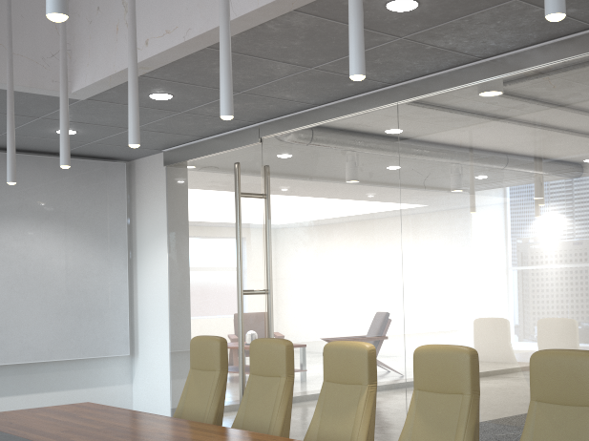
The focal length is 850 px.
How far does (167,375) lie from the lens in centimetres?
1042

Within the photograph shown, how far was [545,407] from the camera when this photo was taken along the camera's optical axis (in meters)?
4.03

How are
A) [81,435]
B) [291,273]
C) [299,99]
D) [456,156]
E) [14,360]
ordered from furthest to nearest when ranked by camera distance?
[14,360]
[291,273]
[299,99]
[456,156]
[81,435]

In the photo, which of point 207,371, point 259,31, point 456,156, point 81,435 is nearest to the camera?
point 81,435

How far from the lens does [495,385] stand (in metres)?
6.45

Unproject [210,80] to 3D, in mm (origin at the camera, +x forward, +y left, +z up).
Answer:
(7178, 695, 1162)

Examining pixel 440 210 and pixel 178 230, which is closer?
pixel 440 210

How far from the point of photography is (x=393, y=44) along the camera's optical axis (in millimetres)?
6203

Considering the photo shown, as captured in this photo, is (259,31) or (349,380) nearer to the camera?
(349,380)

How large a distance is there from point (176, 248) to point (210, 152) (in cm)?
134

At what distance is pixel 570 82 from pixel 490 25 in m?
0.78

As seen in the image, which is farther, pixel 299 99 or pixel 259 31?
pixel 299 99

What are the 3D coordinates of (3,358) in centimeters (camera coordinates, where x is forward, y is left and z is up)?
(990, 335, -160)

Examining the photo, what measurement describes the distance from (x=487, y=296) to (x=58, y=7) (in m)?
4.56

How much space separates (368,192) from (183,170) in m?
3.22

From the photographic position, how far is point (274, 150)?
8796mm

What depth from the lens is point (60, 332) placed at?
10.3m

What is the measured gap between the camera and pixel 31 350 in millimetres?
10114

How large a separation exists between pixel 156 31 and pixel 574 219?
3.33 meters

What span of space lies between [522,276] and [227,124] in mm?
3911

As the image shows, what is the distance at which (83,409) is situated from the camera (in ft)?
20.6

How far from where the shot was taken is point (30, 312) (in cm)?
1015

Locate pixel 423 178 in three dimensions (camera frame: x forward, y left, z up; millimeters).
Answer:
(7142, -1092, 359)
